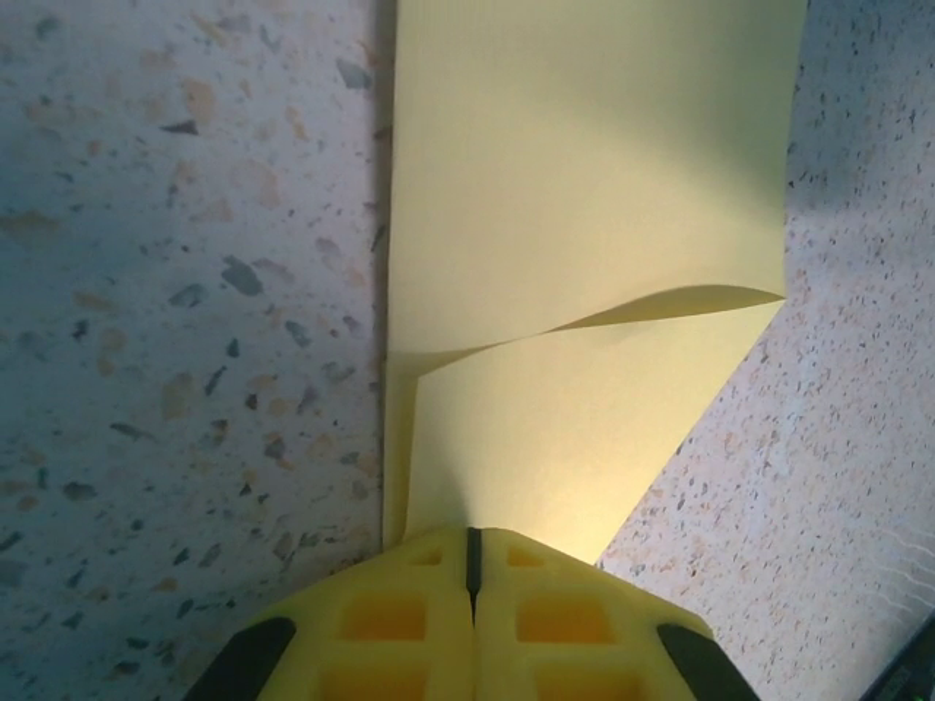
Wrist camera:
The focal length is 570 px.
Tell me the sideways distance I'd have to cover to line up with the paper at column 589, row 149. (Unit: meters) 0.017 m right or so.
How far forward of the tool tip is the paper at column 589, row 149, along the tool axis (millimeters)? Estimated 26 mm.
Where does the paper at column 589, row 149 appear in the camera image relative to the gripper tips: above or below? The paper at column 589, row 149 appears above the gripper tips in the camera image.
